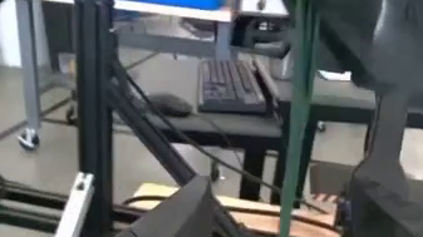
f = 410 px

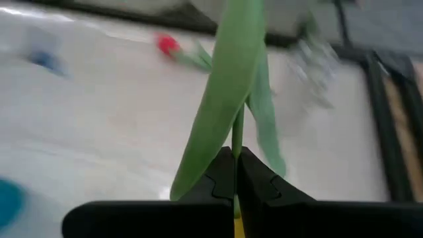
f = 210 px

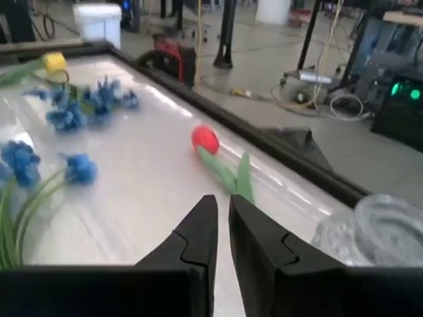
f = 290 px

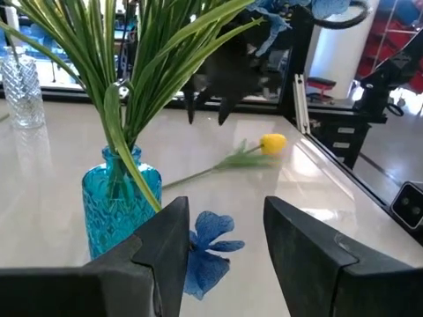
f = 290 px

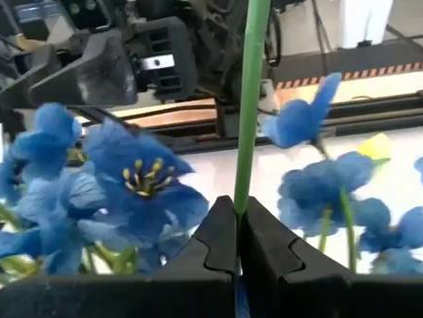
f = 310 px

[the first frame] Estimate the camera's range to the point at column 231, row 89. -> Somewhere near 1.02 meters.
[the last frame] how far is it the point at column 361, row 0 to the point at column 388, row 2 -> Best guess: 0.24 meters.
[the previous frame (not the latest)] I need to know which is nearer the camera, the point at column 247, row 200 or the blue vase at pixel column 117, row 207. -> The blue vase at pixel column 117, row 207 sits closer.
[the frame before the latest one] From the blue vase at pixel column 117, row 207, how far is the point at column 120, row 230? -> 0.02 meters or so.
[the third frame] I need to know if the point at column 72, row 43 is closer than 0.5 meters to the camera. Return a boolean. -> False
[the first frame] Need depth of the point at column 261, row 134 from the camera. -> Somewhere near 0.87 meters.
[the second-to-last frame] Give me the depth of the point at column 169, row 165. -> The camera is 0.44 meters from the point at column 169, row 165.
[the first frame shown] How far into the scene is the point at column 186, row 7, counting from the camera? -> Somewhere near 2.15 meters.
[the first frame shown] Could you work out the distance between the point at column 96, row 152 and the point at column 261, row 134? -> About 0.42 meters, straight-line.
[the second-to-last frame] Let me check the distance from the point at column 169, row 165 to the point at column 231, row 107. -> 0.13 meters
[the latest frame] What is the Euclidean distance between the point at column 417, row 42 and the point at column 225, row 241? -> Approximately 3.42 meters.
